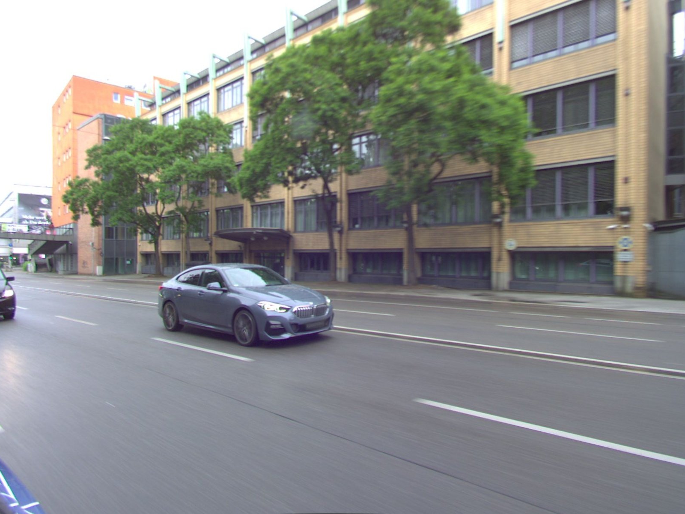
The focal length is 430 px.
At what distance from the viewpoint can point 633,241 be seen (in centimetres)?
1987

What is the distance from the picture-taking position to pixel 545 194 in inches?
906

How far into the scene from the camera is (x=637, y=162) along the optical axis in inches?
784

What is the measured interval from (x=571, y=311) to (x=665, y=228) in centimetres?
1421

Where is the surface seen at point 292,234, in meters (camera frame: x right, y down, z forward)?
(-4.20, -1.78, 35.44)

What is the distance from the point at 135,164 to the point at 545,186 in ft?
99.8

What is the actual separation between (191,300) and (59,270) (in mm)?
74451

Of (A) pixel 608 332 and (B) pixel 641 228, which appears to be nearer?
(A) pixel 608 332

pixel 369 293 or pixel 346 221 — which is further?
pixel 346 221

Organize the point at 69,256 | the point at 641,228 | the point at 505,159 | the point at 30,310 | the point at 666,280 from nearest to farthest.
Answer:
the point at 30,310 < the point at 505,159 < the point at 641,228 < the point at 666,280 < the point at 69,256

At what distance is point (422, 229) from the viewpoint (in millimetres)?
27363

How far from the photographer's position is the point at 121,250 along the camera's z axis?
5363 cm

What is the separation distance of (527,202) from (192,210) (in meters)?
27.2

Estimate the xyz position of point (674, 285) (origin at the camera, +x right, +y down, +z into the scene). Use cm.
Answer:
(1614, 137, 2108)

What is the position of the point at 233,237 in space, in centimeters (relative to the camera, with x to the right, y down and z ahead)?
(-955, -165, 3710)

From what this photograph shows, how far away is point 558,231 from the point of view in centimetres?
2214

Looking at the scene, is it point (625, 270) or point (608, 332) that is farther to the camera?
point (625, 270)

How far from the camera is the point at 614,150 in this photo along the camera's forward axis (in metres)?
20.6

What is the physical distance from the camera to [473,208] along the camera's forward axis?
25796mm

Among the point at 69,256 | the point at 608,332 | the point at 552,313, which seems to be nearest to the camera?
the point at 608,332

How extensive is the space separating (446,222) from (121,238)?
152 ft

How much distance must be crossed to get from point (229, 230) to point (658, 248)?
93.4ft

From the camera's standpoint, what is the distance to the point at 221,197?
35503 mm
